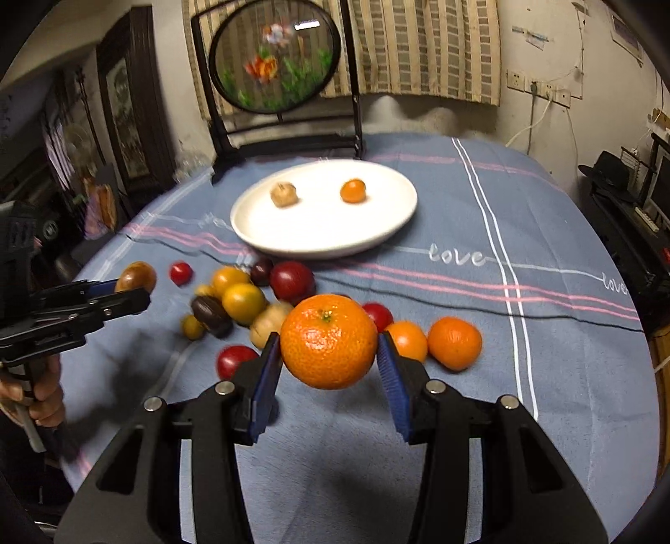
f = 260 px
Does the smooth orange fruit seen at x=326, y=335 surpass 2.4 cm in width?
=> Yes
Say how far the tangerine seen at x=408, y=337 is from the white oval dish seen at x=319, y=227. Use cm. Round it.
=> 21
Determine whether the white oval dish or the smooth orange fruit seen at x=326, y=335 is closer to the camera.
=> smooth orange fruit
